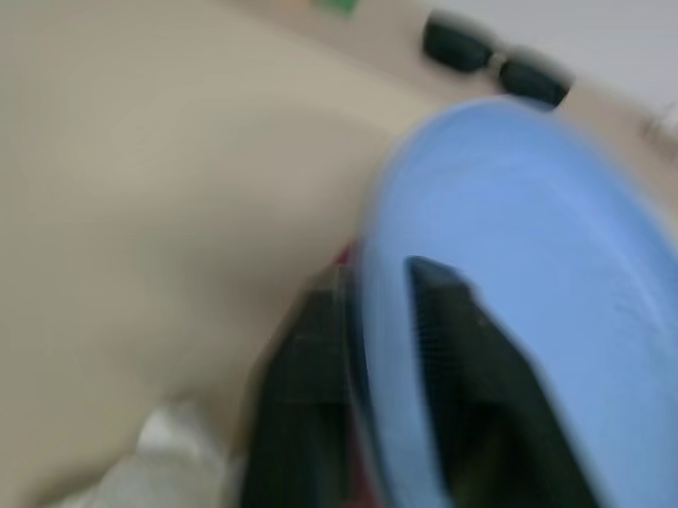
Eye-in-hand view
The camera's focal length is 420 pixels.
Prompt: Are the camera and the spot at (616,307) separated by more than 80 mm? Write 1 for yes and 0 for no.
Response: 1

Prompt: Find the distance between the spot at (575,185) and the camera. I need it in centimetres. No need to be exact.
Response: 19 cm

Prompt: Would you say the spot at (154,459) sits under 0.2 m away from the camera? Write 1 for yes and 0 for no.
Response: 1

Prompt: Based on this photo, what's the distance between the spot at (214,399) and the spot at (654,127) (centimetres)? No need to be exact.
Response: 50 cm

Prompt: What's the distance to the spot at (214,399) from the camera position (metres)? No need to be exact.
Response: 0.14 m

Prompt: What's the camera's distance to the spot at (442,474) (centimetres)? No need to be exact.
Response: 7 cm

